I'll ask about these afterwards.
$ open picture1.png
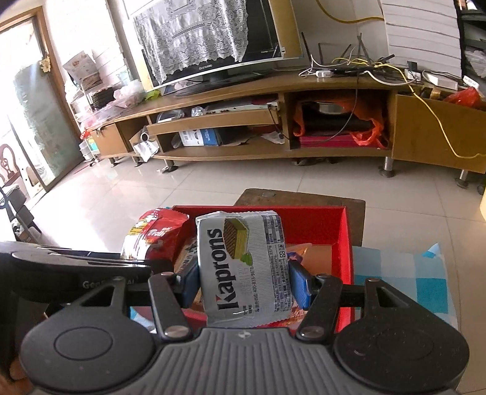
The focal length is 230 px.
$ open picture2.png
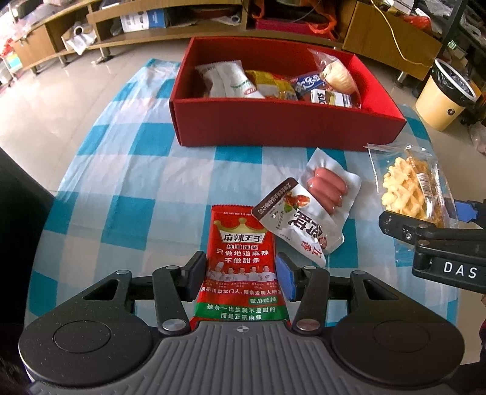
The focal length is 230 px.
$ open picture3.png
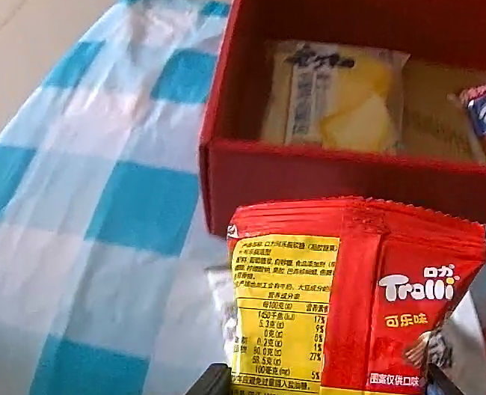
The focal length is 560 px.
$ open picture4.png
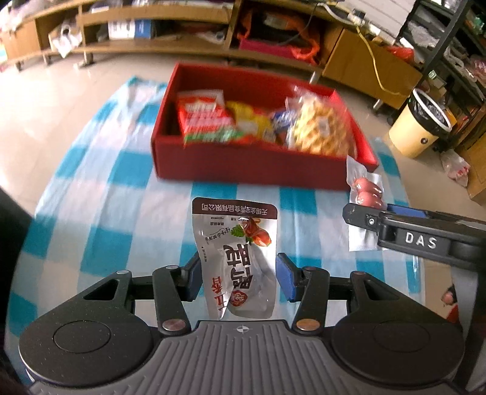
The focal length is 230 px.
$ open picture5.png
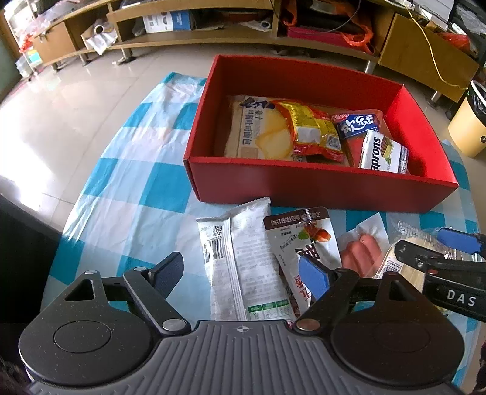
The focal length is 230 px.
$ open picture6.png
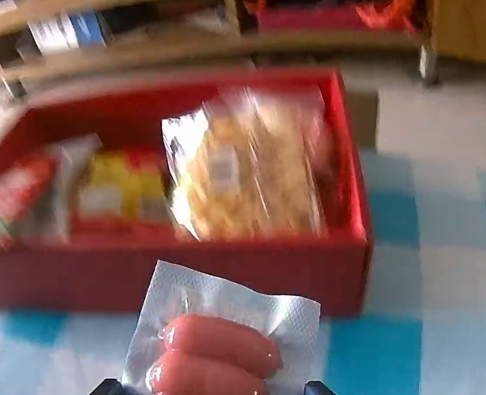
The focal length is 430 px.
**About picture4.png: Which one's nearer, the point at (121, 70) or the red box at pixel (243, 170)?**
the red box at pixel (243, 170)

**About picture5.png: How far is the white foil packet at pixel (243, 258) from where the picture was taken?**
around 0.178m

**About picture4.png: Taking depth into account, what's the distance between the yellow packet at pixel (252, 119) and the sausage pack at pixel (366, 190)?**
around 0.186m

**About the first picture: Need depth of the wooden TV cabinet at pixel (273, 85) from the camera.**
around 0.758m

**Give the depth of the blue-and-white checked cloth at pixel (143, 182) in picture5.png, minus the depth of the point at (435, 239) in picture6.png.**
-0.039m

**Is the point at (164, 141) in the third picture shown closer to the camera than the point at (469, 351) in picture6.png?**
no

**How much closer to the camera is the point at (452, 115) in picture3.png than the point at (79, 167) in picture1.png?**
1.723m

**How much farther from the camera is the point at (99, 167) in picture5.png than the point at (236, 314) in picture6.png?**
0.107m

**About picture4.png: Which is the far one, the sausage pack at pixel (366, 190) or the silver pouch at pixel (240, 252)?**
the sausage pack

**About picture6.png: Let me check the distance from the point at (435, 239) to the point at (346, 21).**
around 0.669m

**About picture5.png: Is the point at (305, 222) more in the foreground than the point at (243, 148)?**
yes

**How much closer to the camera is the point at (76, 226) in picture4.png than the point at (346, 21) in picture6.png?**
0.606m

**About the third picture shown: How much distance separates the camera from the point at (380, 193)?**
around 0.251m

